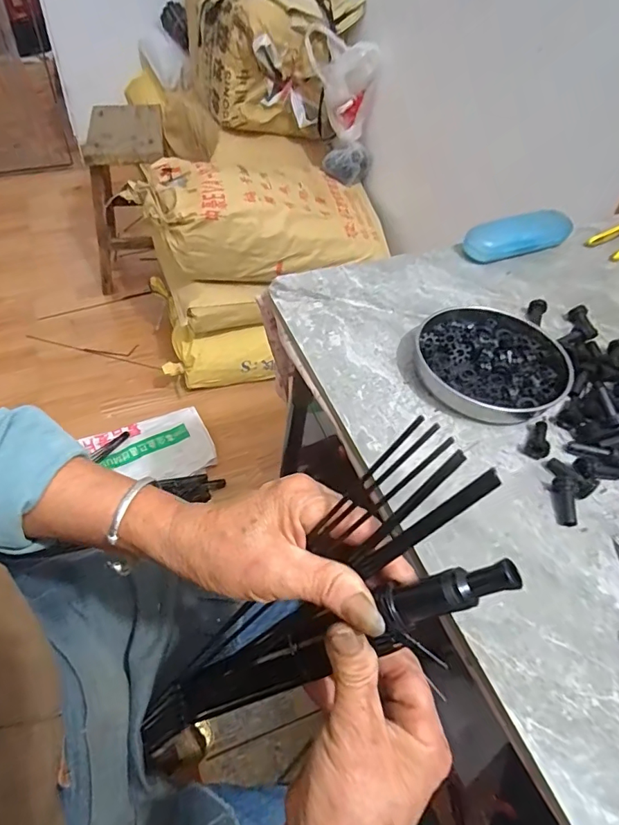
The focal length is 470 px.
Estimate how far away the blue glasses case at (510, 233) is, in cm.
59.4
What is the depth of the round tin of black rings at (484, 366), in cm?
45.7
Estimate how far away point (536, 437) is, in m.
0.402
